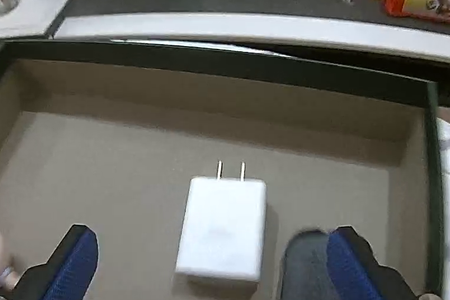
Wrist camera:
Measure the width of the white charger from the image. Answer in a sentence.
The span of the white charger from edge to edge is 1.5 inches.
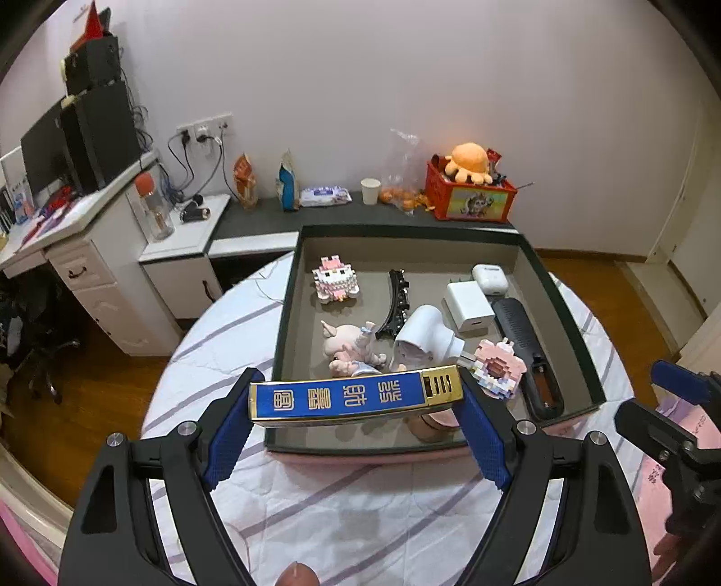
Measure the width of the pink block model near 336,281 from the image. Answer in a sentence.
The span of the pink block model near 336,281 from edge to edge is 1.7 inches.
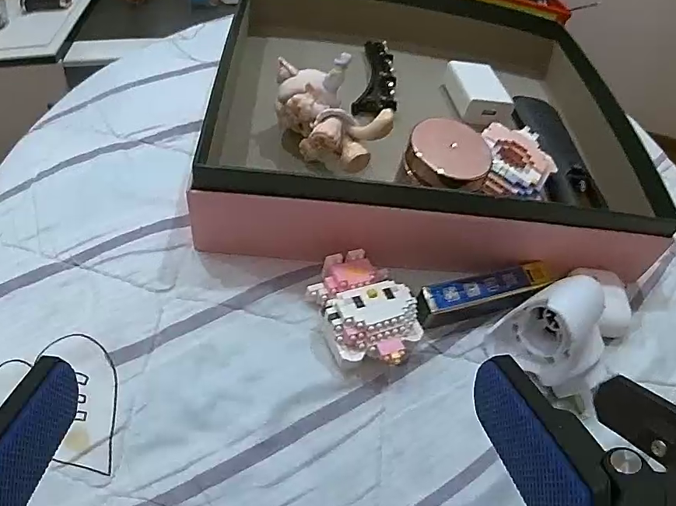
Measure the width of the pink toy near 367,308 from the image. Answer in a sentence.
The span of the pink toy near 367,308 from edge to edge is 2.0 inches.
